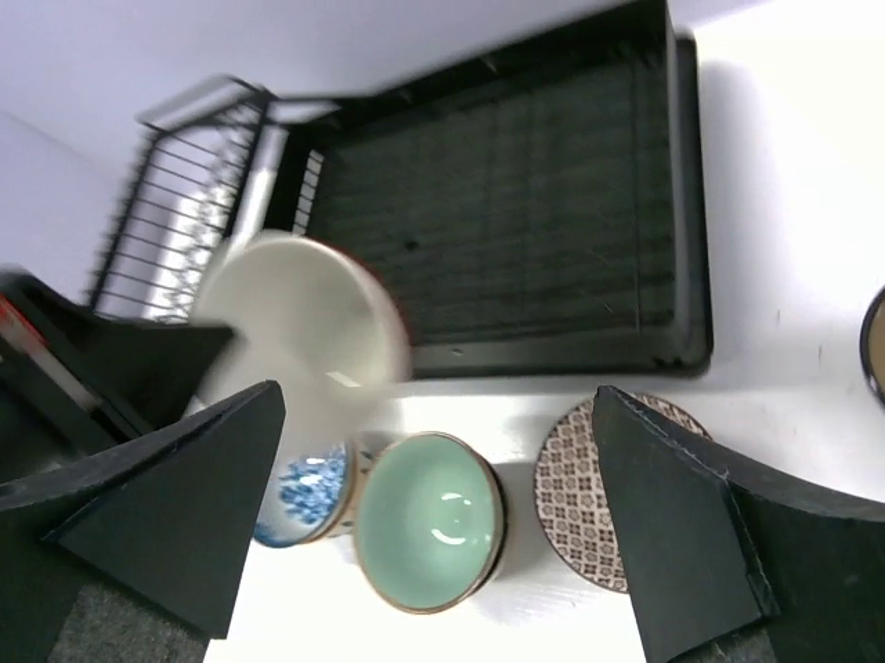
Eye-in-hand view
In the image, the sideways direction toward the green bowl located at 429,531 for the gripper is left.
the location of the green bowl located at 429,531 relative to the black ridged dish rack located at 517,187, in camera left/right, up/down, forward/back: 3.1 inches to the left, 11.3 inches down and 3.7 inches back
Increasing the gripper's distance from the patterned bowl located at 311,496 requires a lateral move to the right.
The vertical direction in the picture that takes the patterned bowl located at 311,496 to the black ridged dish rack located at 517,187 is up.
